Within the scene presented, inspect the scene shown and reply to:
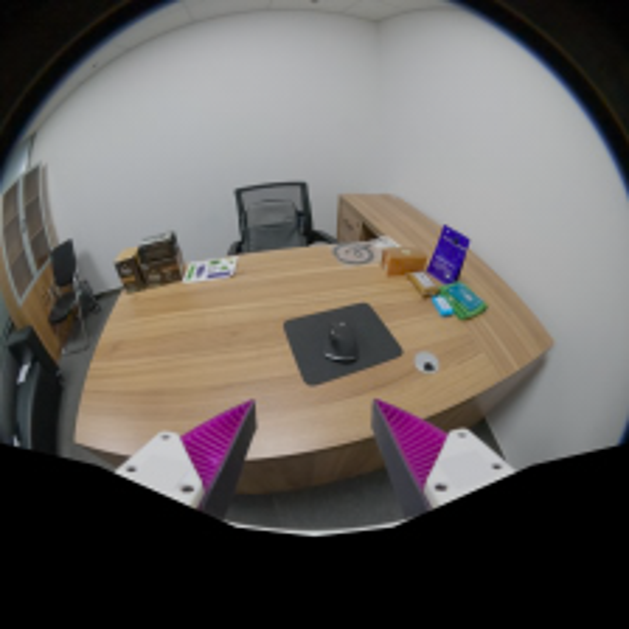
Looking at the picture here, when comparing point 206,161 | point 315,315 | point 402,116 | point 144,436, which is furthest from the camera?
point 206,161

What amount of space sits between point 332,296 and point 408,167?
135.7 centimetres

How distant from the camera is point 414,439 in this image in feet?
0.344

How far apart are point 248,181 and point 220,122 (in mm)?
569

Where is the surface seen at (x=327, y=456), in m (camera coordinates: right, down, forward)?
(0.026, 0.302, 0.457)

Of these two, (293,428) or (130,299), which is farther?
(130,299)

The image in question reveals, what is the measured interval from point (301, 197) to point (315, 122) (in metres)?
0.794

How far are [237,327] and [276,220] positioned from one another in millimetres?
803

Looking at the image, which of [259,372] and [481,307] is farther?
[481,307]

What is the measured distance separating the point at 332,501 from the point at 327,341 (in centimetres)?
84.8

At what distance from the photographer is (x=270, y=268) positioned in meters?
0.849

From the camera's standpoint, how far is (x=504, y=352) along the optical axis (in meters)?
0.573

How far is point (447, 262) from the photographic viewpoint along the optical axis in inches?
30.81

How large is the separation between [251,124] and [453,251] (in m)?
1.626

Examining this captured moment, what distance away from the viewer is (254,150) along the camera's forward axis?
1.504m

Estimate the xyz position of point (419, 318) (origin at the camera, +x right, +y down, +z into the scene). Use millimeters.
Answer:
(307, 15, 675)

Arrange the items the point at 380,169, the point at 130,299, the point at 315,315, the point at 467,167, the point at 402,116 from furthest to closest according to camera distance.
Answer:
the point at 380,169, the point at 402,116, the point at 467,167, the point at 130,299, the point at 315,315

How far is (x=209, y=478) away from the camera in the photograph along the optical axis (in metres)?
0.074

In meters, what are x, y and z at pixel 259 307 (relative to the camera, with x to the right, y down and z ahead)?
(-0.158, -0.017, 0.692)

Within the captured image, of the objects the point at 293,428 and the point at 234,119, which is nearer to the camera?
the point at 293,428

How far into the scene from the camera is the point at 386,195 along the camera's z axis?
5.522ft

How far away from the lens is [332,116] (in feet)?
4.685

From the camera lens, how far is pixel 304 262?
88.0 centimetres
